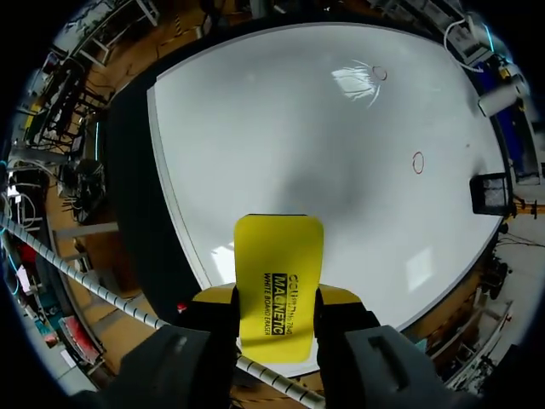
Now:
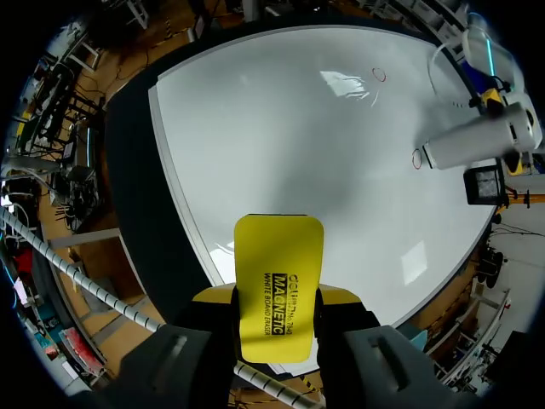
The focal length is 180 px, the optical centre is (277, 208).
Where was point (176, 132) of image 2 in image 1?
[171, 132]
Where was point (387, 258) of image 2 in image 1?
[387, 267]
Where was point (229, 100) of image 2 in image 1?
[224, 99]
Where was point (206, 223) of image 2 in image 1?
[197, 224]
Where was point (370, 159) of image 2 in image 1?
[371, 160]
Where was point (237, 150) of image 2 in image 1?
[229, 150]
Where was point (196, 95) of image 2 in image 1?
[192, 94]
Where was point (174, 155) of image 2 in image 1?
[168, 155]
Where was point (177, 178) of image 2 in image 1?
[170, 178]
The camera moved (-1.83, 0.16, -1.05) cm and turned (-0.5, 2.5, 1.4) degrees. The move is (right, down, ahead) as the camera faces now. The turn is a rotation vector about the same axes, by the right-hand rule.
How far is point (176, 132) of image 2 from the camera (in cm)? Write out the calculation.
Match in image 1: (171, 132)
Lens distortion: too large to triangulate
Depth ≈ 20.6 cm
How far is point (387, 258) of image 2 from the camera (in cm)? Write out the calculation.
Match in image 1: (387, 267)
Lens distortion: too large to triangulate
Depth ≈ 21.7 cm
